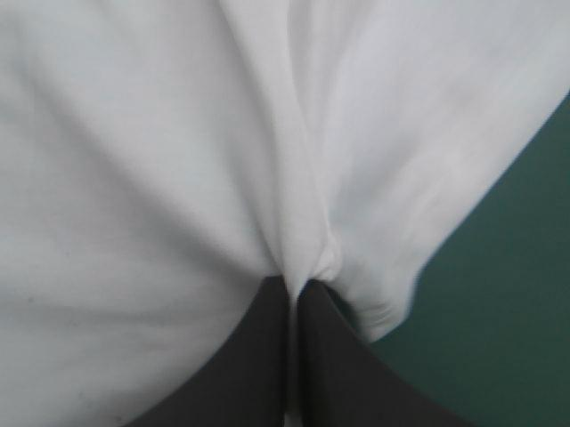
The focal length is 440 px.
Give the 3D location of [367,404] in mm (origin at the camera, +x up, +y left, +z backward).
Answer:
(-31, -12, -65)

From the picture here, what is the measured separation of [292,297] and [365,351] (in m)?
0.03

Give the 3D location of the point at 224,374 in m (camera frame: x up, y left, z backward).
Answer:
(-0.030, 0.010, -0.074)

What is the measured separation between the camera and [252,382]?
0.07 m

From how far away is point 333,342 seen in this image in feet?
0.28

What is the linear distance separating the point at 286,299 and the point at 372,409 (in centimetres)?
4.4

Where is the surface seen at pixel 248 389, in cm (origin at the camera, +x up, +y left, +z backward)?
(-3.1, 0.6, -6.9)

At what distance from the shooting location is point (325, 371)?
7.5cm

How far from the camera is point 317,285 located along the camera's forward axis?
0.368 ft

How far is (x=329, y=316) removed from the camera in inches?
3.74

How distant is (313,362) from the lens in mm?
80

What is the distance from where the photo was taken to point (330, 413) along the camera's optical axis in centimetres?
6.3

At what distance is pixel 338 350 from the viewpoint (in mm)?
82

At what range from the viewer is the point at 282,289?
10.9cm

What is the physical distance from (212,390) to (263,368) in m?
0.01
